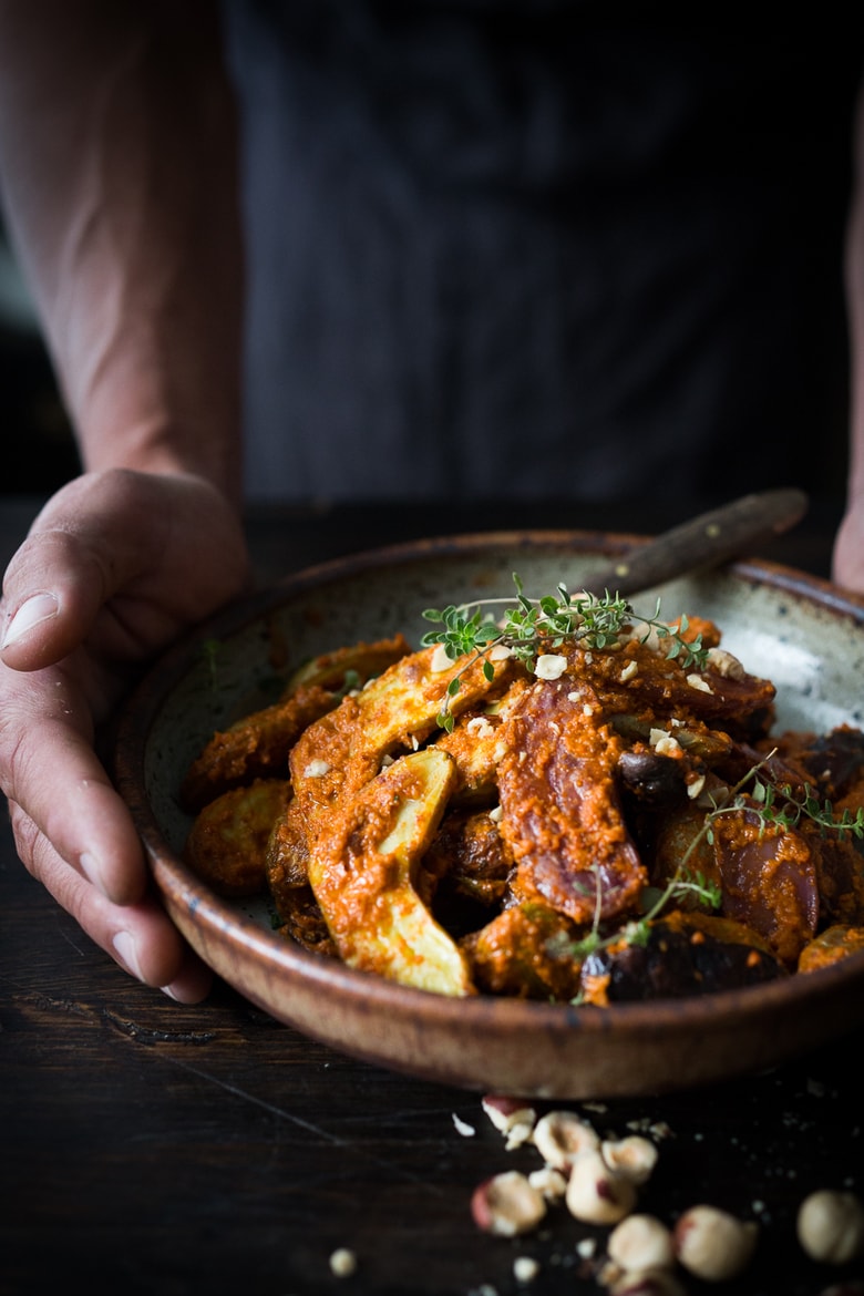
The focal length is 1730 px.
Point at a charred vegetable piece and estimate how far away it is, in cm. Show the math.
Pixel: (566, 802)
Edge pixels: (543, 684), (589, 919)
Size in the image = sqrt((589 - 543)^2 + (919 - 684)^2) = 239 px
Actual size: about 6.2 cm
Depth = focal length * actual size / size in the image = 1730 * 6.2 / 239 = 44.9 cm
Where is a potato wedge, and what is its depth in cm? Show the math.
Pixel: (387, 875)
Edge pixels: (387, 769), (394, 978)
Size in the image = sqrt((394 - 387)^2 + (978 - 769)^2) = 209 px
Actual size: about 5.3 cm
Depth = focal length * actual size / size in the image = 1730 * 5.3 / 209 = 43.9 cm
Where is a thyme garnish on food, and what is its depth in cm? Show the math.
Pixel: (545, 631)
Edge pixels: (421, 639), (701, 637)
Size in the image = sqrt((701 - 421)^2 + (639 - 637)^2) = 280 px
Actual size: about 7.7 cm
Depth = focal length * actual size / size in the image = 1730 * 7.7 / 280 = 47.6 cm
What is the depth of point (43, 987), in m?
0.481
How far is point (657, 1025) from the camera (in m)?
0.387
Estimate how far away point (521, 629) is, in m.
0.469
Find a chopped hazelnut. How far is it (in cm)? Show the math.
Pixel: (713, 1243)
Edge pixels: (672, 1232), (751, 1253)
Size in the image = sqrt((751 - 672)^2 + (1253 - 1232)^2) = 82 px
Actual size: about 1.9 cm
Depth = focal length * actual size / size in the image = 1730 * 1.9 / 82 = 40.1 cm
